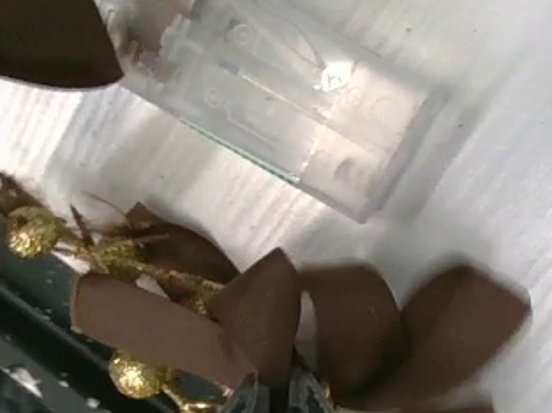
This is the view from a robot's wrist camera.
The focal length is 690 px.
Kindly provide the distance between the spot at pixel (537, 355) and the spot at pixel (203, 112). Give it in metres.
0.102 m

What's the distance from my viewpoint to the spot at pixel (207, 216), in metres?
0.182 m

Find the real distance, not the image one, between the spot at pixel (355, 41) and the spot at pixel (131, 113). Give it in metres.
0.060 m

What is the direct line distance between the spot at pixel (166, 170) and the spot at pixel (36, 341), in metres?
0.065 m

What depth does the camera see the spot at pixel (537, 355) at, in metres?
0.166 m

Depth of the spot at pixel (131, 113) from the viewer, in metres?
0.183 m

